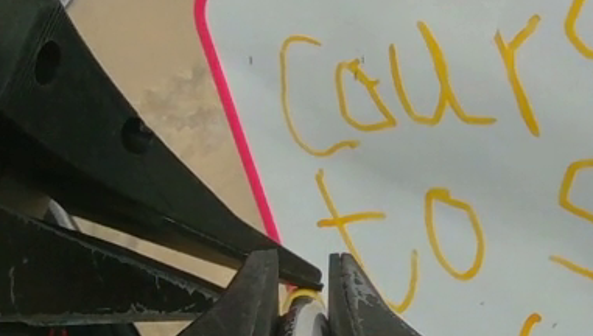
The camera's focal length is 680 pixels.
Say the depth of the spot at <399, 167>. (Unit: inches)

about 11.9 inches

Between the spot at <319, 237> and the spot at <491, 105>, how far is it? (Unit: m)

about 0.110 meters

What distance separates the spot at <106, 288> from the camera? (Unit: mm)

about 143 millimeters

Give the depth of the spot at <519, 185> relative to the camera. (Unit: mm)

about 281 millimeters

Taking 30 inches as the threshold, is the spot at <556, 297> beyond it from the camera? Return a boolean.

false

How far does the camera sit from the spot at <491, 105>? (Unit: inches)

about 10.8 inches

